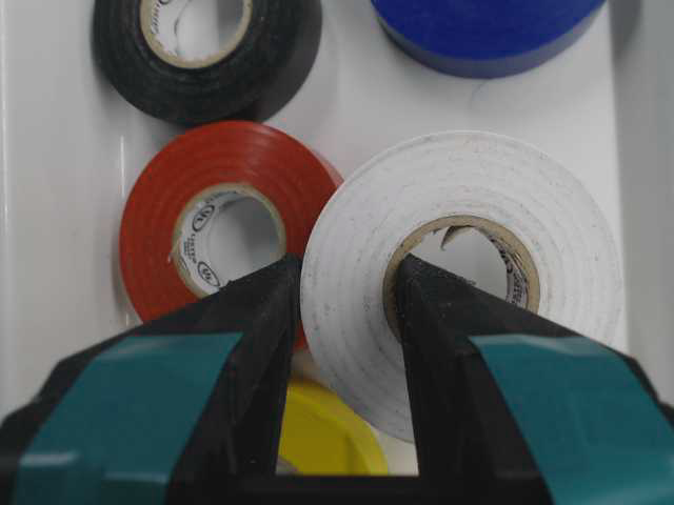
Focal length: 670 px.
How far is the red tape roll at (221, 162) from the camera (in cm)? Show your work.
Actual size: about 6.8 cm
Edge pixels: (120, 246), (323, 161)
Size in pixels = sqrt((323 - 120)^2 + (246 - 161)^2) = 220 px
Depth = focal length * actual size / size in pixels = 670 * 6.8 / 220 = 20.7 cm
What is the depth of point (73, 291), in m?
0.21
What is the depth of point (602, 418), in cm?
7.1
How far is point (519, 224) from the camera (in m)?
0.14
